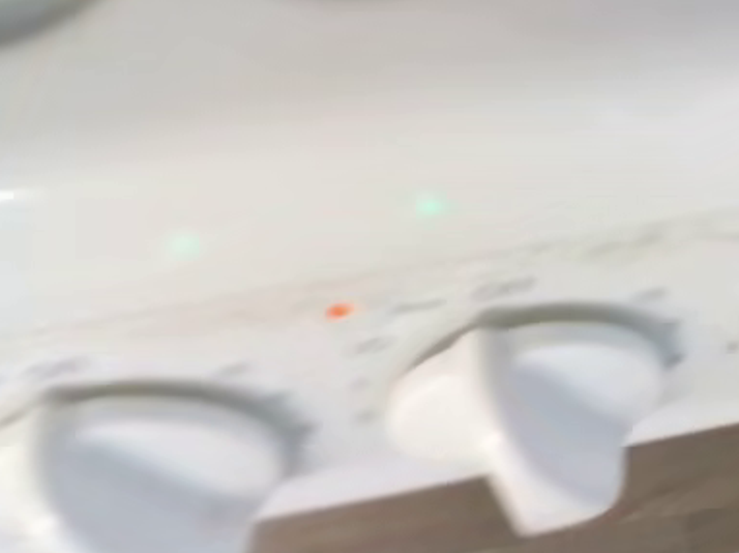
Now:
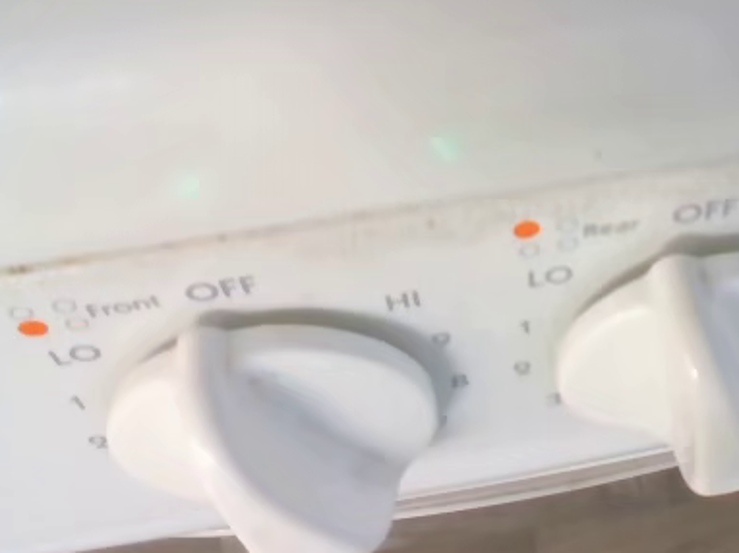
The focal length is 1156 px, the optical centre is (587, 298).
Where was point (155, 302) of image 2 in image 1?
[4, 381]
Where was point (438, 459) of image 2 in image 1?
[295, 491]
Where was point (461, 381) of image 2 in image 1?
[306, 429]
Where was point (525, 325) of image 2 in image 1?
[357, 384]
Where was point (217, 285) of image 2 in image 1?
[58, 365]
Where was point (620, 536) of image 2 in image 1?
hidden
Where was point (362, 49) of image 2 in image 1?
[145, 181]
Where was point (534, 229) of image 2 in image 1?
[347, 309]
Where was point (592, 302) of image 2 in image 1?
[417, 363]
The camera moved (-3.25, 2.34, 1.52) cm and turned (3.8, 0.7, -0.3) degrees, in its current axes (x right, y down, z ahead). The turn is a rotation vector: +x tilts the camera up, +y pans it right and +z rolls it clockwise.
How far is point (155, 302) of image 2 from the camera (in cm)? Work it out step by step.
In image 1: (4, 381)
Lens distortion: too large to triangulate
Estimated depth: about 16.3 cm
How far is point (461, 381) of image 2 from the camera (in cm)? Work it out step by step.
In image 1: (306, 429)
Lens distortion: small
With the camera's turn undone = (306, 429) rotated by (-3.8, -0.7, 0.3) degrees = (287, 506)
Parallax in x = 287 - 461 = -174 px
Pixels from centre = 287 - 587 = -300 px
Depth = (focal length * move right - pixels from centre * move ahead) / parallax = (1156 * (-3.25) - (-300) * 1.52) / (-174) = (-3757 - (-456)) / (-174) = -3301 / (-174) = 19.0 cm
